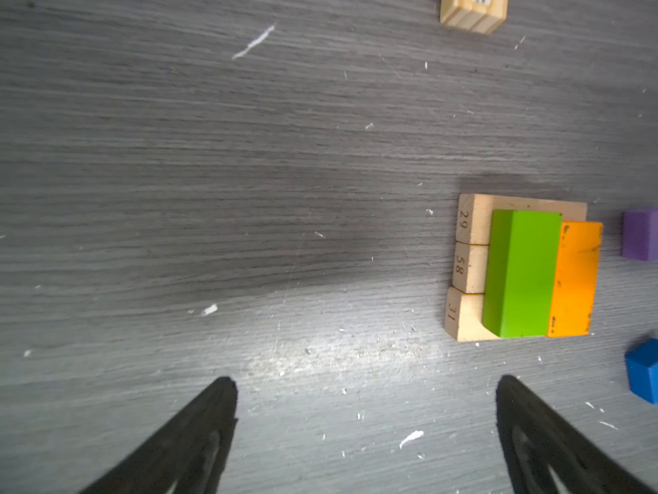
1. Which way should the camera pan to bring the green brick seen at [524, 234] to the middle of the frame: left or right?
right
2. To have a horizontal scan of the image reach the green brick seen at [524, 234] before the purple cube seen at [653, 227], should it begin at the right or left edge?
left
